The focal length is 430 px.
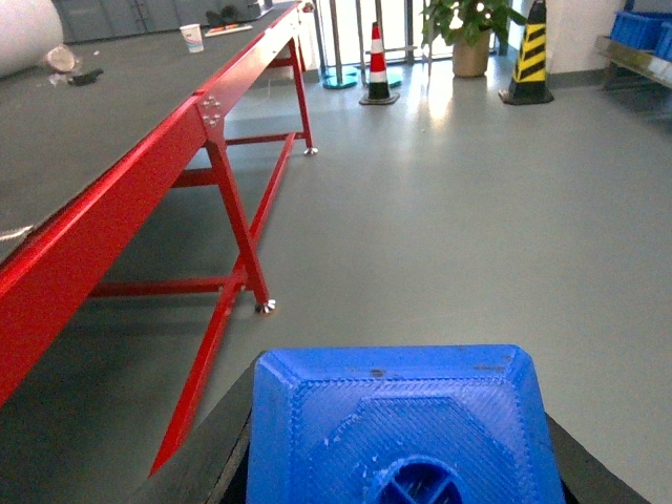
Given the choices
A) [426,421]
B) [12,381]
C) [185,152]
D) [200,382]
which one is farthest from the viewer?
[200,382]

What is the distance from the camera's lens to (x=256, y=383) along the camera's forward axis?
7.0 cm

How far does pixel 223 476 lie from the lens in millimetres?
63

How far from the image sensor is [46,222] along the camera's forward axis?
611 mm

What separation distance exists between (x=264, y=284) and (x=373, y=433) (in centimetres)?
152.5

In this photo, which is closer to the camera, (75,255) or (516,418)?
(516,418)

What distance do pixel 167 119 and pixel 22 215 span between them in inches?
16.37

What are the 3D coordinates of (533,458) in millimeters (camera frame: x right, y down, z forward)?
(27, 28, 61)

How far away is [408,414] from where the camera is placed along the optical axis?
6.2 centimetres

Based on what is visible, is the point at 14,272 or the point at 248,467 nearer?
the point at 248,467

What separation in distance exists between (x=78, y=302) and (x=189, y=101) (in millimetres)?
632

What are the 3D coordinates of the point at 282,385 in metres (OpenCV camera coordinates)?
(-0.009, 0.019, 0.064)

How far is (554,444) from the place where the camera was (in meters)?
0.067

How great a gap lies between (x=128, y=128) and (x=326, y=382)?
1.012 meters

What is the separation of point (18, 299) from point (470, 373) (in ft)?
1.991

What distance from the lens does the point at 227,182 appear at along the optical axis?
1246mm

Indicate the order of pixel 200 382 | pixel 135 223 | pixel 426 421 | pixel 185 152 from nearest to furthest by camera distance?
pixel 426 421 < pixel 135 223 < pixel 185 152 < pixel 200 382

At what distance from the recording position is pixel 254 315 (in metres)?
1.596

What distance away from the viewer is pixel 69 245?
1.963 feet

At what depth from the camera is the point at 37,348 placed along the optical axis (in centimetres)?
52.8

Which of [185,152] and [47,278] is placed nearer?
[47,278]

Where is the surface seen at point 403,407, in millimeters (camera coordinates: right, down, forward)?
(9, 21, 62)
